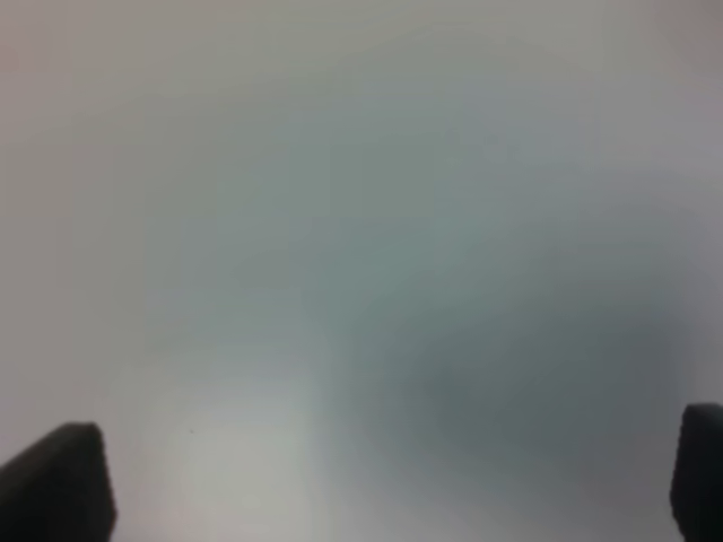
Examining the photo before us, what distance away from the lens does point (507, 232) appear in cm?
33.2

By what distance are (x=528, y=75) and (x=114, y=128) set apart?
21.1 cm

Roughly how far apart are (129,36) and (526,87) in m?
0.206

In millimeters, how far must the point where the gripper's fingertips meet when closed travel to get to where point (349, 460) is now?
204

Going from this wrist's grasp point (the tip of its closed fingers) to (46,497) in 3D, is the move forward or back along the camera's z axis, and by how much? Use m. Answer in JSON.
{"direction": "back", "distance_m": 0.021}

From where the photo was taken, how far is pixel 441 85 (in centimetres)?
34.6

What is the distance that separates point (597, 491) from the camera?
1.014ft

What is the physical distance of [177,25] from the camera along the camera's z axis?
1.169 ft

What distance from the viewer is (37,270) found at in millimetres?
338

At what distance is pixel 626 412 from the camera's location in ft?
1.032

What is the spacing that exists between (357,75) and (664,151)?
0.512ft

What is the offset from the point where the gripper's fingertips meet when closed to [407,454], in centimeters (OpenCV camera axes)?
(1.8, 5.2, 19.6)

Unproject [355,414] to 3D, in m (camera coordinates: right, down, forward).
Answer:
(-0.002, 0.066, 0.320)

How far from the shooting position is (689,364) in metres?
0.317

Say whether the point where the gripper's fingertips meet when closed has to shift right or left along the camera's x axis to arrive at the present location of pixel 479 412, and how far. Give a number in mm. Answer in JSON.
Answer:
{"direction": "right", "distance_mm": 51}

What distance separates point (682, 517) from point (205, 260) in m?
0.259

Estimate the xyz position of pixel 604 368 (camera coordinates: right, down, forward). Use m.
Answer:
(0.114, 0.043, 0.318)

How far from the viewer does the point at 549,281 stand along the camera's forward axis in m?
0.327

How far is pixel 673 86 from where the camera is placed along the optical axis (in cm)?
34.1

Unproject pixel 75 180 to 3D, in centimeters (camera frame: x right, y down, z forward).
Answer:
(-14.3, -4.8, 34.5)

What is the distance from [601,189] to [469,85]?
0.083m

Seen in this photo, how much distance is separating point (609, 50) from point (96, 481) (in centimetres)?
32.1
